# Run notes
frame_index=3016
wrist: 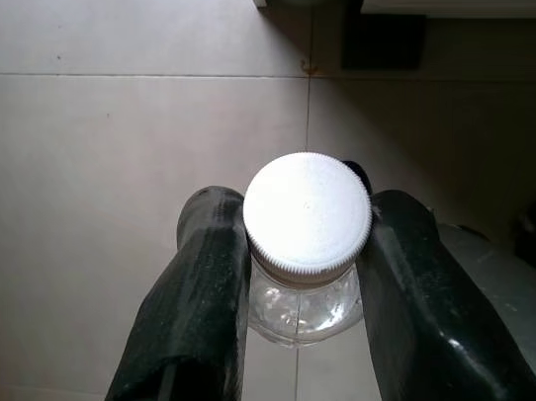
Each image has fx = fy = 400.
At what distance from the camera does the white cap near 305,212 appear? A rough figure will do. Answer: 8cm.
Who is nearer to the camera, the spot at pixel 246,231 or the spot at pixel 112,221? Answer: The spot at pixel 246,231.
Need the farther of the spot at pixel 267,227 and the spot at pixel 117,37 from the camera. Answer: The spot at pixel 117,37.
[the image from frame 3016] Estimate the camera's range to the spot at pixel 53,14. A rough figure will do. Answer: 65cm.
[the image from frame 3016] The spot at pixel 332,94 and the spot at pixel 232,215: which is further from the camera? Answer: The spot at pixel 332,94.
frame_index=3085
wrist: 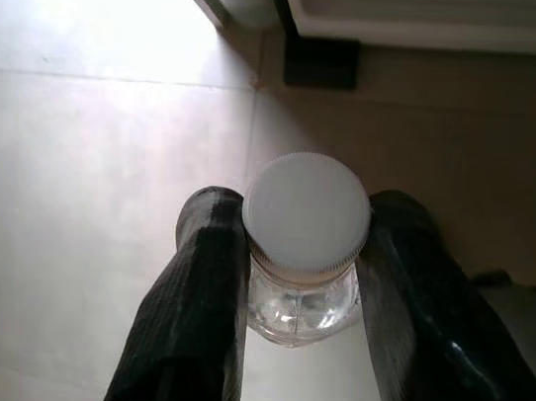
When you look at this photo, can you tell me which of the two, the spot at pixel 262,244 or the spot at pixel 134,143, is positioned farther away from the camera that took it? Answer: The spot at pixel 134,143.
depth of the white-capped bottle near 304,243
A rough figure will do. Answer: 8cm.
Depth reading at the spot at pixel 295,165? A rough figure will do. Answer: 9cm.
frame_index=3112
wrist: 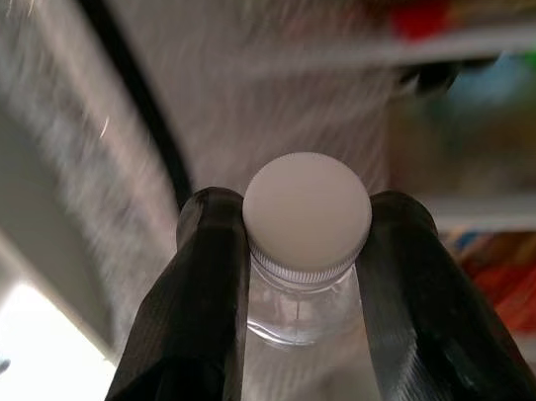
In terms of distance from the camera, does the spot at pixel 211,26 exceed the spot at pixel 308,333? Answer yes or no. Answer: Yes.
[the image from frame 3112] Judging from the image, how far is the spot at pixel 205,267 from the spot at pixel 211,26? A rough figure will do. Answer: 14cm.
